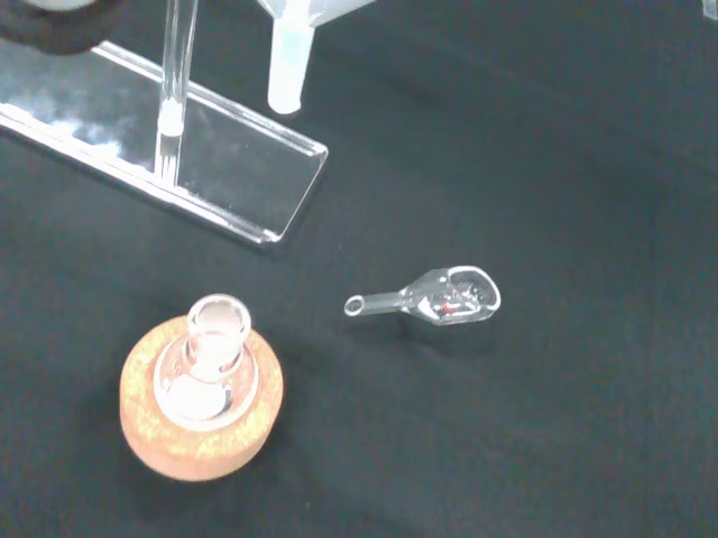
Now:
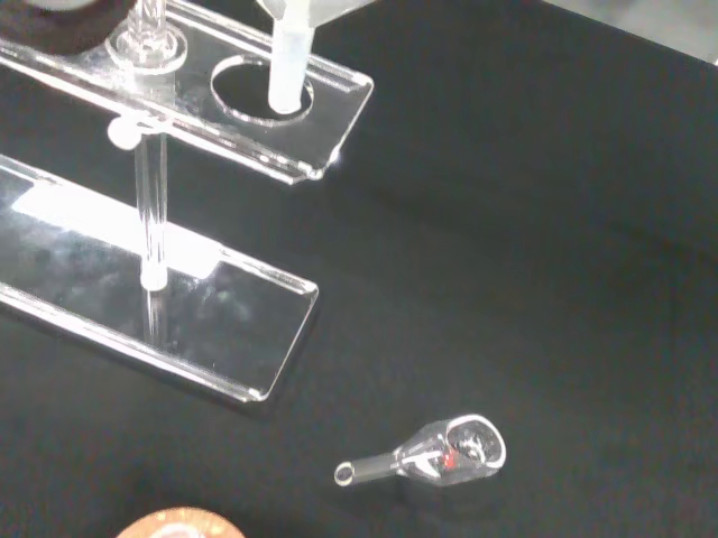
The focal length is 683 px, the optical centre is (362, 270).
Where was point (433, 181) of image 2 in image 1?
[437, 66]
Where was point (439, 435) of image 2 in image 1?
[441, 278]
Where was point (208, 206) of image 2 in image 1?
[220, 67]
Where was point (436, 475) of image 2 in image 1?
[435, 317]
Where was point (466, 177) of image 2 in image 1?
[468, 66]
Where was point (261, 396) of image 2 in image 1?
[275, 237]
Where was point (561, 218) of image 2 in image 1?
[556, 111]
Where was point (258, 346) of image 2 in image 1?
[271, 195]
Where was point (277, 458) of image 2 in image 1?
[290, 292]
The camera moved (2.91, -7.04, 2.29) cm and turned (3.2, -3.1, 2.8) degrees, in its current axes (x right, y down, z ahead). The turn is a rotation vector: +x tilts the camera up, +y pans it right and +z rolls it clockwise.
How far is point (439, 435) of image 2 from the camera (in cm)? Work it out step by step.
Match in image 1: (441, 278)
Lens distortion: small
With the camera's turn undone = (441, 278) rotated by (-3.2, 3.1, -2.8) degrees = (480, 312)
Disparity in y = 312 - 435 = -123 px
Pixels from centre = 312 - 270 = 42 px
Depth = (focal length · move down - pixels from centre · move ahead) / disparity = (683 · (-7.04) - 42 · 2.29) / (-123) = (-4808.32 - 96.18) / (-123) = -4904.5 / (-123) = 39.9 cm
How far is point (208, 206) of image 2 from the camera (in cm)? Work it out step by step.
Match in image 1: (220, 67)
Lens distortion: small
With the camera's turn undone = (220, 67) rotated by (-3.2, 3.1, -2.8) degrees = (251, 116)
Disparity in y = 116 - 206 = -90 px
Pixels from centre = 116 - 270 = -154 px
Depth = (focal length · move down - pixels from centre · move ahead) / disparity = (683 · (-7.04) - (-154) · 2.29) / (-90) = (-4808.32 - (-352.66)) / (-90) = -4455.66 / (-90) = 49.5 cm
